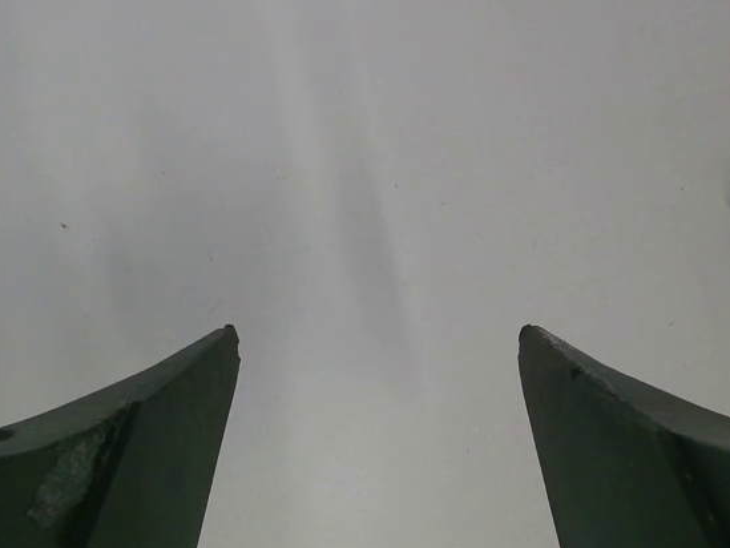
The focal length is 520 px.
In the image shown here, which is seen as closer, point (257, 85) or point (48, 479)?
point (48, 479)

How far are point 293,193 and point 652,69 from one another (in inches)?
9.16

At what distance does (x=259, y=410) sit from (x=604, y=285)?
20.6cm

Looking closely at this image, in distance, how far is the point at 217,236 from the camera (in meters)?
0.27

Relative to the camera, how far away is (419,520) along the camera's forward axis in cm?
27.4

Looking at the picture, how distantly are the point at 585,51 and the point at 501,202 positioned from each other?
0.11 meters

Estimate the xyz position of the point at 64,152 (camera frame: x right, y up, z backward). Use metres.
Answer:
(-0.153, 0.062, -0.269)

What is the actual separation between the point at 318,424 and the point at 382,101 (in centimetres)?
17.9

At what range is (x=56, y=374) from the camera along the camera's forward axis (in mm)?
260

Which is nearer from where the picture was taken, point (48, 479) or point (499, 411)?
point (48, 479)

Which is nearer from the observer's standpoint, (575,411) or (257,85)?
(575,411)

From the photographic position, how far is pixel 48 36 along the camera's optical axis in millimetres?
272

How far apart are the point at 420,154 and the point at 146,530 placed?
0.24 metres

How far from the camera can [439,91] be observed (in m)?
0.29

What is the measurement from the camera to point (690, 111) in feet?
1.03

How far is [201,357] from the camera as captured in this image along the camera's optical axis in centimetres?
12.1

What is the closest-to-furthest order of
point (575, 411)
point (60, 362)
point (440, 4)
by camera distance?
1. point (575, 411)
2. point (60, 362)
3. point (440, 4)

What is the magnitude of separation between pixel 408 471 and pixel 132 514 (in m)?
0.21

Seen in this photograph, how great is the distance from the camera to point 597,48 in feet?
1.01

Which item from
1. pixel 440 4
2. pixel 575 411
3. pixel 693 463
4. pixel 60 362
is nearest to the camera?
pixel 693 463

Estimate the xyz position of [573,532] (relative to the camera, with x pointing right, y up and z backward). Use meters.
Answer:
(0.044, -0.055, -0.107)

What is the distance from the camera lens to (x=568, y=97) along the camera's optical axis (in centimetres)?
30.3

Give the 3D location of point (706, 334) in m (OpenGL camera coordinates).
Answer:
(0.207, -0.037, -0.305)
